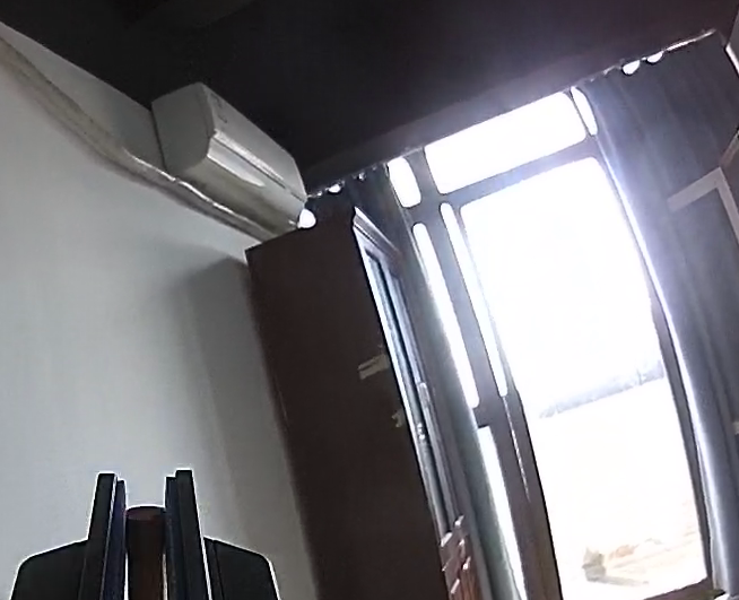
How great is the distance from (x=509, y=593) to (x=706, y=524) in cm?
99.5

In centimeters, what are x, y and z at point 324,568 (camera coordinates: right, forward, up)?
(-11.7, 224.0, -90.2)

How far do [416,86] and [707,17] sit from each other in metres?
1.53

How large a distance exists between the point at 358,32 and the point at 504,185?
1.07m

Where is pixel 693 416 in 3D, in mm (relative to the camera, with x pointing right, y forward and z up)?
(1492, 2865, -477)

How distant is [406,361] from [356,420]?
32.5 cm

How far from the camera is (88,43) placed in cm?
193.4

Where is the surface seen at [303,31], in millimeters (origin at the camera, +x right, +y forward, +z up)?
(-224, 2750, 1114)

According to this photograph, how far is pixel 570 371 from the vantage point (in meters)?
3.22

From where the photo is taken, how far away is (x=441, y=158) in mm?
3547

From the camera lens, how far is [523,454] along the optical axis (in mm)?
3178

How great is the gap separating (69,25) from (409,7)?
144.8cm

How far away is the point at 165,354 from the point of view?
176.4 cm

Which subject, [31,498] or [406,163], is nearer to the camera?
[31,498]

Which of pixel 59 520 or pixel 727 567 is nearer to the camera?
pixel 59 520

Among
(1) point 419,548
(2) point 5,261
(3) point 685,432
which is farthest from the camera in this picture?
(3) point 685,432

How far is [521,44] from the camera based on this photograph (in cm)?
292.6

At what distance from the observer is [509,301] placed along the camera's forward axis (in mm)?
3359

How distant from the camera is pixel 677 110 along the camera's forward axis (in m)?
3.01

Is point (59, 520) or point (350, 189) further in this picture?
point (350, 189)

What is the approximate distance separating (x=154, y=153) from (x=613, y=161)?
82.01 inches

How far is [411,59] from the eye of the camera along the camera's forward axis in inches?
115.32

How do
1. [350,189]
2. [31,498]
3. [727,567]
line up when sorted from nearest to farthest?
[31,498] → [727,567] → [350,189]
